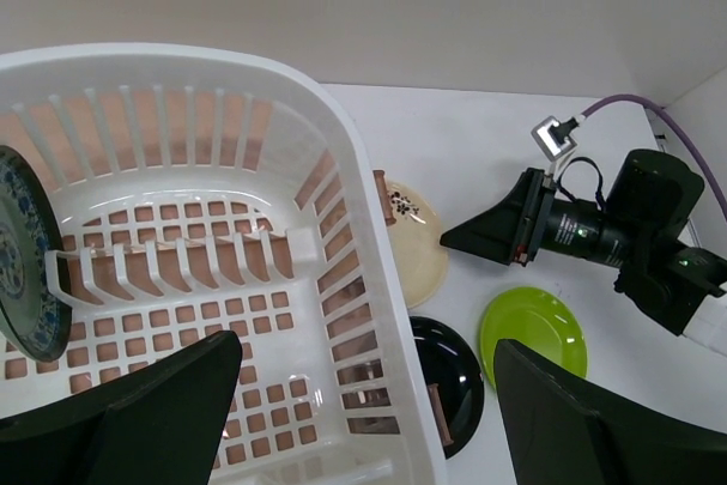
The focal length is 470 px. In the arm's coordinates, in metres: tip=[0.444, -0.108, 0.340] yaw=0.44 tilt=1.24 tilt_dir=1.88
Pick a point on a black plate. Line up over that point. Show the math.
Black plate: pixel (450, 368)
Spot straight below the gripper: (252, 414)
Gap right in the image: about 0.201 m
Gap up in the image: about 0.054 m
Image right, in the arm's axes = (cos(yaw), sin(yaw)) = (cos(0.44), sin(0.44)) = (0.905, 0.426)
Image up, in the arm's axes = (-sin(yaw), cos(yaw)) = (-0.426, 0.905)
Move = gap right * image right + gap up * image up = 0.201 * (0.905, 0.426) + 0.054 * (-0.426, 0.905) = (0.159, 0.134) m
Target = tip + move = (0.444, -0.108) + (0.159, 0.134) = (0.603, 0.026) m
Distance to move = sqrt(0.159^2 + 0.134^2) = 0.208 m
Lined up to begin with (within 0.02 m)? 0.208 >= 0.02, so no
